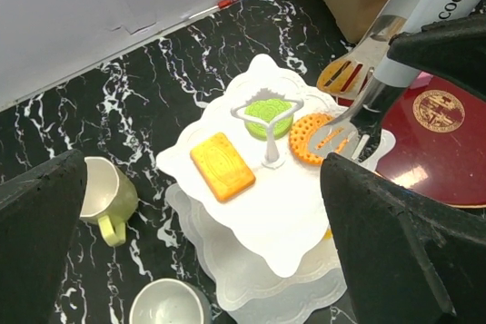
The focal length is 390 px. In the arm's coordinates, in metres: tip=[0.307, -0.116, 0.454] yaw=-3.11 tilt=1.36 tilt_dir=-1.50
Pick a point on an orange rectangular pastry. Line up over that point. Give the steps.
Orange rectangular pastry: pixel (224, 170)
Spot straight below the gripper: (240, 237)
Offset right in the picture ≈ -0.010 m
Offset up in the picture ≈ 0.055 m
Picture right, in the arm's axes = (cos(yaw), sin(yaw)) = (cos(-3.11), sin(-3.11)) = (-1.000, -0.032)
Picture up, in the arm's axes = (-sin(yaw), cos(yaw)) = (0.032, -1.000)
Move = offset right · picture right + offset up · picture up = -0.010 · (-1.000, -0.032) + 0.055 · (0.032, -1.000) = (0.012, -0.055) m
New position = tip + move = (0.307, -0.116) + (0.012, -0.055) = (0.319, -0.171) m
Distance to move = √(0.012² + (-0.055)²) = 0.056 m
Already lined up (within 0.02 m)? 0.056 ≥ 0.02, so no
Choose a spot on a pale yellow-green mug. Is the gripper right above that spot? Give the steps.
Pale yellow-green mug: pixel (109, 205)
Spot straight below the gripper: (240, 237)
Offset right in the picture ≈ -0.176 m
Offset up in the picture ≈ 0.070 m
Picture right, in the arm's axes = (cos(yaw), sin(yaw)) = (cos(-3.11), sin(-3.11)) = (-1.000, -0.032)
Picture up, in the arm's axes = (-sin(yaw), cos(yaw)) = (0.032, -1.000)
Move = offset right · picture right + offset up · picture up = -0.176 · (-1.000, -0.032) + 0.070 · (0.032, -1.000) = (0.178, -0.064) m
New position = tip + move = (0.307, -0.116) + (0.178, -0.064) = (0.485, -0.180) m
Distance to move = √(0.178² + (-0.064)²) = 0.189 m
Lined up (within 0.02 m)? 0.189 ≥ 0.02, so no
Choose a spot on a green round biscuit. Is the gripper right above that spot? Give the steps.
Green round biscuit: pixel (264, 110)
Spot straight below the gripper: (240, 237)
Offset right in the picture ≈ 0.026 m
Offset up in the picture ≈ 0.110 m
Picture right, in the arm's axes = (cos(yaw), sin(yaw)) = (cos(-3.11), sin(-3.11)) = (-1.000, -0.032)
Picture up, in the arm's axes = (-sin(yaw), cos(yaw)) = (0.032, -1.000)
Move = offset right · picture right + offset up · picture up = 0.026 · (-1.000, -0.032) + 0.110 · (0.032, -1.000) = (-0.022, -0.111) m
New position = tip + move = (0.307, -0.116) + (-0.022, -0.111) = (0.285, -0.227) m
Distance to move = √((-0.022)² + (-0.111)²) = 0.113 m
Lined up (within 0.02 m)? 0.113 ≥ 0.02, so no
